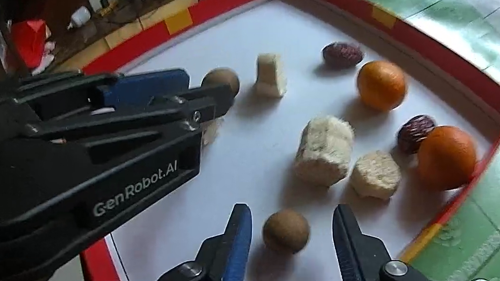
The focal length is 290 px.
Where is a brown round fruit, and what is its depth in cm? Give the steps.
Location: (285, 229)
Endpoints: (265, 221), (307, 242)
Span in pixels = √((307 − 265)² + (242 − 221)²) = 47 px
True span ≈ 2.0 cm
Distance = focal length × true span ÷ span in pixels = 290 × 2.0 ÷ 47 = 12.3 cm
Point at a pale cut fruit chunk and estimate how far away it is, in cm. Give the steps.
Location: (322, 159)
Endpoints: (317, 183), (333, 117)
Span in pixels = √((333 − 317)² + (183 − 117)²) = 68 px
True span ≈ 3.5 cm
Distance = focal length × true span ÷ span in pixels = 290 × 3.5 ÷ 68 = 14.9 cm
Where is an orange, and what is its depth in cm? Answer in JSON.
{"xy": [380, 82], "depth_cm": 16.8}
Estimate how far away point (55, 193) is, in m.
0.048
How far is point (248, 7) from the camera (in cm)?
28.1
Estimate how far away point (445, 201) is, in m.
0.145
